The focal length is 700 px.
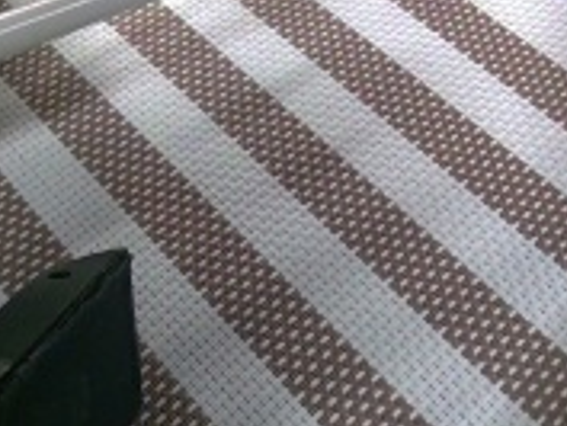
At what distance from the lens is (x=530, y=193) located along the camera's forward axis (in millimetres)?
115

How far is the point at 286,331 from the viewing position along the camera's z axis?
105 mm

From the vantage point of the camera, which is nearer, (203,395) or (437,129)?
(203,395)

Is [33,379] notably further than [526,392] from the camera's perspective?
No

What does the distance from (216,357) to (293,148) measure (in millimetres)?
40

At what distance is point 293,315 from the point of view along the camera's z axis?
0.11 meters

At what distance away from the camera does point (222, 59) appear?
13.5cm

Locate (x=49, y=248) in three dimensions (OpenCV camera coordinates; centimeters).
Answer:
(-3.7, 0.6, 11.6)

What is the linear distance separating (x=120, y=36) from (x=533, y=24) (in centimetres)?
8.1

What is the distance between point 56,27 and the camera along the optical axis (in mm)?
97

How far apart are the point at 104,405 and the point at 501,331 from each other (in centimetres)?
5.8

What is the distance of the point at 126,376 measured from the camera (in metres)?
0.09

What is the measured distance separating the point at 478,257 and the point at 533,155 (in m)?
0.02

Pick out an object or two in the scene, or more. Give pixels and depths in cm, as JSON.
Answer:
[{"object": "striped placemat", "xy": [389, 267], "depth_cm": 10.9}]

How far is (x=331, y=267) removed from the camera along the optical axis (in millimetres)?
110

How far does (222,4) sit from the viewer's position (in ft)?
0.47

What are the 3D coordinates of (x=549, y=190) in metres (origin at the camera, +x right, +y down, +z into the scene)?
(0.045, -0.004, 0.115)

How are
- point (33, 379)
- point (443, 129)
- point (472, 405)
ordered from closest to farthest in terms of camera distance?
point (33, 379), point (472, 405), point (443, 129)
